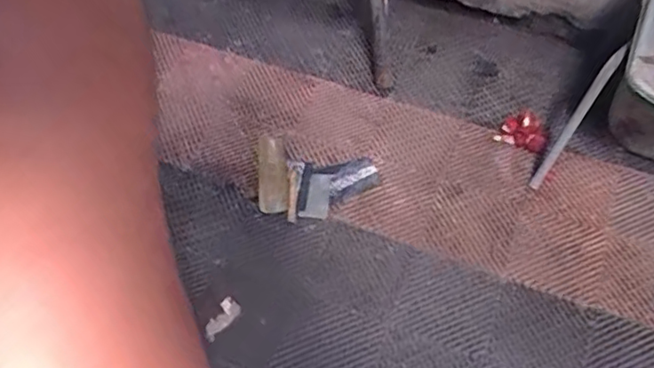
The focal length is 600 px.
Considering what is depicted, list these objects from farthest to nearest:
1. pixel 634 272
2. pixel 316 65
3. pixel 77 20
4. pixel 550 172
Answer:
pixel 316 65 → pixel 550 172 → pixel 634 272 → pixel 77 20

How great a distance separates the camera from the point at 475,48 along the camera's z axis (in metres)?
1.544

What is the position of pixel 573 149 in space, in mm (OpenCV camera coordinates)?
(608, -84, 1471)

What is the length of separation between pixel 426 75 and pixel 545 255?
563mm

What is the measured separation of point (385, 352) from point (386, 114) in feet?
1.935

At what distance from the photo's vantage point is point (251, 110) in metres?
1.506

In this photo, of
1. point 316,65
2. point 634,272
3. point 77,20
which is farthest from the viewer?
point 316,65

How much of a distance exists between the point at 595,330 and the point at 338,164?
67.5 cm

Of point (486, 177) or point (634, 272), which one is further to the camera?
point (486, 177)

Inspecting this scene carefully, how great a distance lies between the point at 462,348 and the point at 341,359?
253mm

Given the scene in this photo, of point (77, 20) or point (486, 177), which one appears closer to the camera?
point (77, 20)

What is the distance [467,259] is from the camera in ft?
4.422

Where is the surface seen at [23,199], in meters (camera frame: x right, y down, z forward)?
(-0.084, 0.004, 0.165)

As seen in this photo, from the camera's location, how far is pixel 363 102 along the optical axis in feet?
5.047

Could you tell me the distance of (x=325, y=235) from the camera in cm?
138.7

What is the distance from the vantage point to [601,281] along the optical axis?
1.302 meters

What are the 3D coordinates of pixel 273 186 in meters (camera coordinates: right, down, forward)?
(-0.127, 0.005, 1.409)

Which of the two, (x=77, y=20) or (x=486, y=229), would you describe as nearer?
(x=77, y=20)

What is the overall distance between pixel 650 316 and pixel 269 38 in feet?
3.654

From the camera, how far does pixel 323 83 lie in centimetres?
156.6

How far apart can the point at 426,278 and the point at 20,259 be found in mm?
1223

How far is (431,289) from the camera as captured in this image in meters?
1.321

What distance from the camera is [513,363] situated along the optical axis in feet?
4.036
